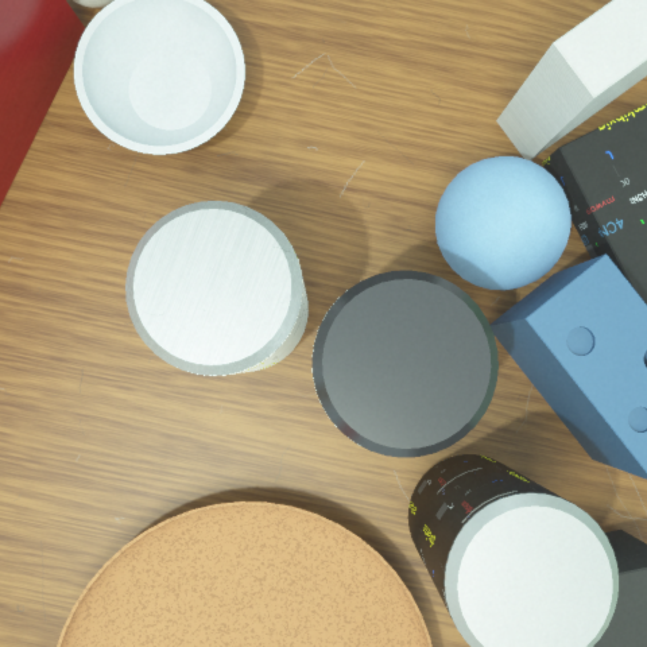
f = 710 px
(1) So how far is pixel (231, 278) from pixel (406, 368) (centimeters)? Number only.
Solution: 7.5
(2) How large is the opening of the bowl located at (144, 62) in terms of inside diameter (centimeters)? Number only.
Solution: 7.7
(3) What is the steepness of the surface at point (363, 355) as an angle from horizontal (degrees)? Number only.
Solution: 0
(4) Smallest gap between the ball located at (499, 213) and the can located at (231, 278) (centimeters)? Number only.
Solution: 7.1
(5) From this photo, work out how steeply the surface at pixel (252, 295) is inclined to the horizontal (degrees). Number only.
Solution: 0
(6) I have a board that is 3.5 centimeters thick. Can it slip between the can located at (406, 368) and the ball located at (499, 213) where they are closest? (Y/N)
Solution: N.
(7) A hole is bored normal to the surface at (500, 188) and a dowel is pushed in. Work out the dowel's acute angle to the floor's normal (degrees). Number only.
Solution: 24
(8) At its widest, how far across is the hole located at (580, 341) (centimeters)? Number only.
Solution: 1.3
